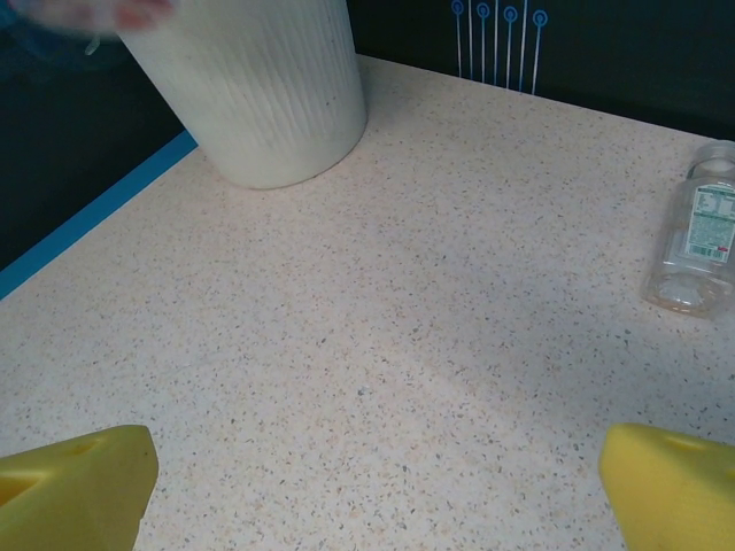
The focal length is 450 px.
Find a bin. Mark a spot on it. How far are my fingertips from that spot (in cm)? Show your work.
Where the fingertips would meet: at (375, 447), depth ≈ 9.3 cm
Bin: at (258, 92), depth ≈ 44.9 cm
Forward = object depth - fingertip depth = 44.9 - 9.3 = 35.6 cm
Right of the fingertips ≈ -11.2 cm
Down from the fingertips ≈ -22.3 cm
Straight-line distance = √(forward² + right² + down²) = √(35.6² + (-11.2)² + (-22.3)²) = 43.5 cm
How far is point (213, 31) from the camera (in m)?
0.394
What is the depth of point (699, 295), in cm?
33.3
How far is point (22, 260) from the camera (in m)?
0.605
